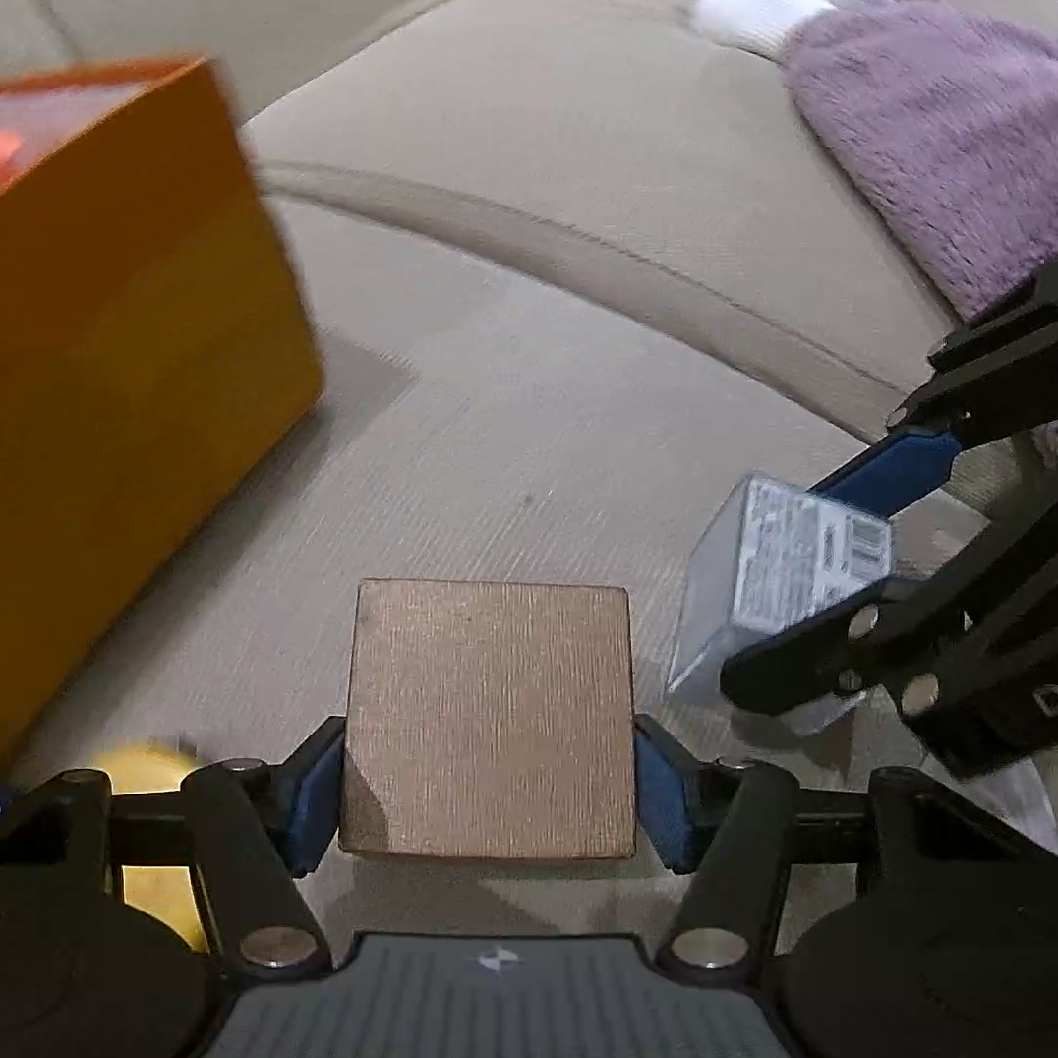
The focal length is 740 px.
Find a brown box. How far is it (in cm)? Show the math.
Position in the image: (490, 714)
Opposite edges: (346, 718), (633, 725)
Apparent size = √((633 − 346)² + (725 − 718)²) = 287 px
Actual size ≈ 5.3 cm
Distance from the camera = focal length × actual size ÷ apparent size = 740 × 5.3 ÷ 287 = 13.7 cm
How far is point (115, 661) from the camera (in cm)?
19.6
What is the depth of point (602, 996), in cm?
5.5
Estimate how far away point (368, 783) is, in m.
0.127
